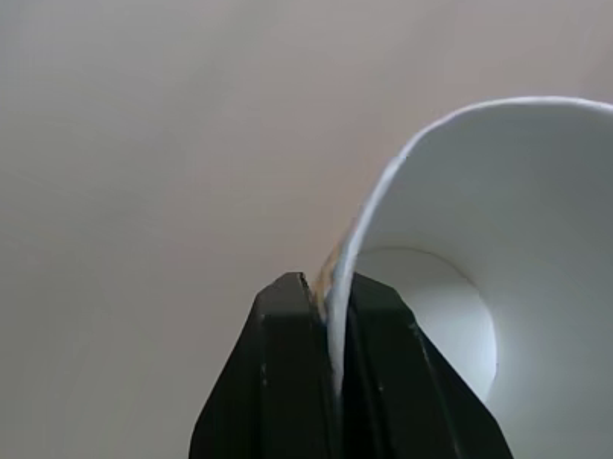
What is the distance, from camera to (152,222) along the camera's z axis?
14.7cm

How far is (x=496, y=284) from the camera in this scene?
14.3 centimetres

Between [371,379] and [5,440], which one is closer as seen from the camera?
[371,379]

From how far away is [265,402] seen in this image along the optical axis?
0.063 meters

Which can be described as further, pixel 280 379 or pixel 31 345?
pixel 31 345

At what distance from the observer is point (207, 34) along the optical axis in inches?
5.81

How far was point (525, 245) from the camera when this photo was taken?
0.128 m

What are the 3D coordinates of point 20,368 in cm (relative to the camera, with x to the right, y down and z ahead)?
(-7.1, 3.5, 14.3)

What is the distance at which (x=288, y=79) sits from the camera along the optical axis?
15.3 centimetres

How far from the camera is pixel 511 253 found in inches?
5.25

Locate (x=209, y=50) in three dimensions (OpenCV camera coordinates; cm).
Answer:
(-2.4, -4.5, 14.8)

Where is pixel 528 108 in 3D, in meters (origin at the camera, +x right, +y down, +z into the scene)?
(0.029, -0.016, 0.081)

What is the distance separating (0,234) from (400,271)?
0.097 m

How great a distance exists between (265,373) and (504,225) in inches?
3.07

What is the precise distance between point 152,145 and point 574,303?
0.332 feet

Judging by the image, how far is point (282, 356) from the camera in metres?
0.068

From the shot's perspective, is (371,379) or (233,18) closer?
(371,379)

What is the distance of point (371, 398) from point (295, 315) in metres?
0.014

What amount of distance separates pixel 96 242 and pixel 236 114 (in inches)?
1.86

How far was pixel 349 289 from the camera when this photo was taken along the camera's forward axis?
0.078 meters
